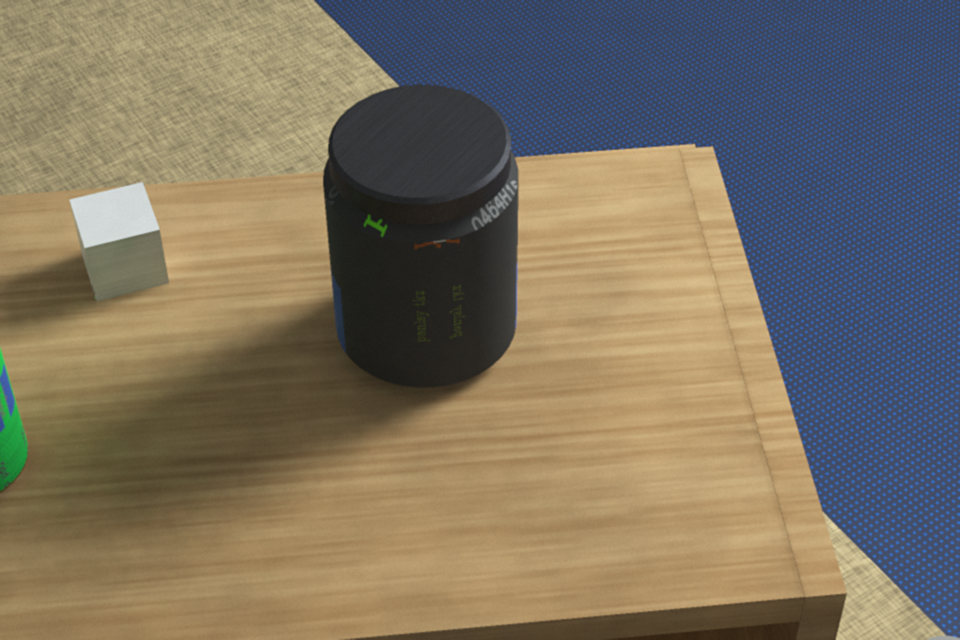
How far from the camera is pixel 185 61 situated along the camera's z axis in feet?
4.838

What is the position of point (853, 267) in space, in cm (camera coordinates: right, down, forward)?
(51.2, -7.2, 248.0)

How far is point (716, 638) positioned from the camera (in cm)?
93.4

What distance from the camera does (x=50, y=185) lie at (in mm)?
1370

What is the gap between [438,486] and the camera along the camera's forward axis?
2.547ft

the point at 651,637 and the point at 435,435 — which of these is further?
the point at 651,637

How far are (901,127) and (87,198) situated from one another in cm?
201.6

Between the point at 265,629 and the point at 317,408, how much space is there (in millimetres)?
118

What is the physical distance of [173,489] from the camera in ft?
2.546

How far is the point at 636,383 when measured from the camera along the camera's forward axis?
2.680 ft

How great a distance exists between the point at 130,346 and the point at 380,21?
6.871ft

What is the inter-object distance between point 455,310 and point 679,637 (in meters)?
0.354

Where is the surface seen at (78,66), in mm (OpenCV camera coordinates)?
(-326, -206, 1471)

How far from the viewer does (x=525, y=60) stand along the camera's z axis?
280.1cm

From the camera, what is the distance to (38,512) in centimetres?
76.8

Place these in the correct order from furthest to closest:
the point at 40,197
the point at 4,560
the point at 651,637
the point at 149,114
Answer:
the point at 149,114 > the point at 651,637 > the point at 40,197 > the point at 4,560

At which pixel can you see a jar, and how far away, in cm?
[422,234], 74.4 cm
